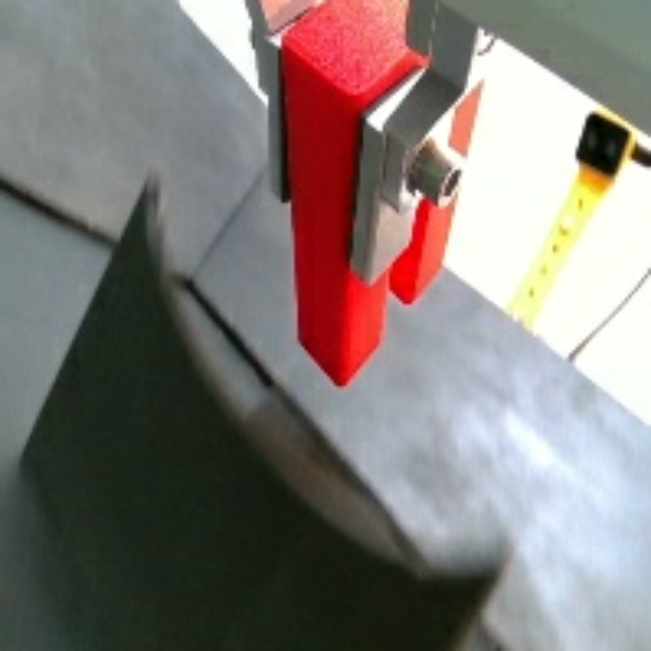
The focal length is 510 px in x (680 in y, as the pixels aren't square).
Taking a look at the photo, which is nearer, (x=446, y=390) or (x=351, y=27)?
(x=351, y=27)

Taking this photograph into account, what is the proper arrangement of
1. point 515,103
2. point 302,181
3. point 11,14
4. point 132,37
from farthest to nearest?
point 515,103, point 132,37, point 11,14, point 302,181

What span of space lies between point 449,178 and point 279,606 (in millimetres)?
75

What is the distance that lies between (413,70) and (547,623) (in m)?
0.264

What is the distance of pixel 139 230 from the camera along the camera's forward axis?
0.472 ft

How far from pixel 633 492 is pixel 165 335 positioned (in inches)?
13.26

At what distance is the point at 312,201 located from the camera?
0.451ft

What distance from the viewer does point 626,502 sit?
0.342m

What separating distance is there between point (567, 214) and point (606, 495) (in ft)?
0.749

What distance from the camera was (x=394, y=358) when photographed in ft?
1.328

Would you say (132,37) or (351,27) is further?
(132,37)

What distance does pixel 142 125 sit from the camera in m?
0.414

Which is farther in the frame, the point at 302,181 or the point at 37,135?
the point at 37,135

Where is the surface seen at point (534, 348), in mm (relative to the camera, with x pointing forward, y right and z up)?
(425, 171, -14)

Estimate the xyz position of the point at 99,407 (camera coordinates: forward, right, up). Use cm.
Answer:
(14.0, -6.3, -1.7)

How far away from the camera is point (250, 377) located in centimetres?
38.2

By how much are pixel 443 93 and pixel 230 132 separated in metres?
0.446

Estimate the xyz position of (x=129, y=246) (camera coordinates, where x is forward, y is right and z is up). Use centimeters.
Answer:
(14.5, -5.7, 1.7)

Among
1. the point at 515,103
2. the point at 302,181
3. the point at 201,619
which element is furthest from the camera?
the point at 515,103

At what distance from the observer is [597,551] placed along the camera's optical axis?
320 millimetres

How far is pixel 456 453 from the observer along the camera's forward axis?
356mm

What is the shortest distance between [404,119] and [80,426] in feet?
0.353

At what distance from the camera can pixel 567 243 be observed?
49.2cm
